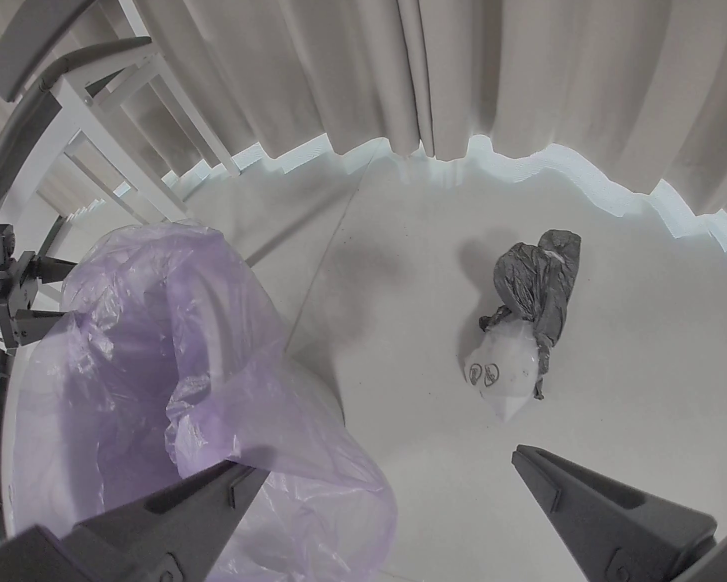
> Point x=409, y=188 is how far from the camera in centimetres? Reply in plain English.
The range from the camera to point x=409, y=188 is 48.0 cm.
> Measure how far point x=470, y=355 and point x=279, y=221 are from each other. Give it in centimetres. Reply in plain English.
The Euclidean distance from point x=470, y=355 to point x=279, y=221 measures 44.1 cm.
> What is the distance between the camera and point x=410, y=459 in centimetres? Reply in plain English.
Point x=410, y=459 is at a depth of 26.0 cm.
